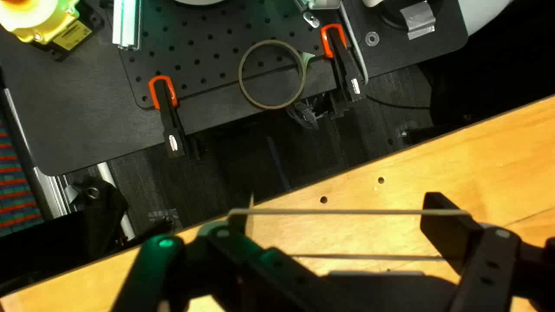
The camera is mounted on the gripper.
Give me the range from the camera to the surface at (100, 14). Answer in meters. ~0.422 m
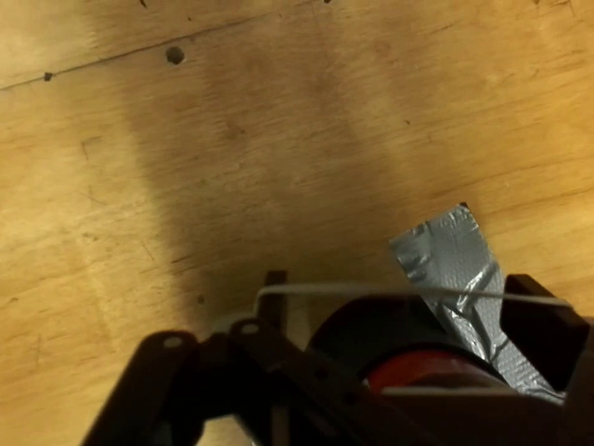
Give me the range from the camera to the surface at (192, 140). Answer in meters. ~0.251 m
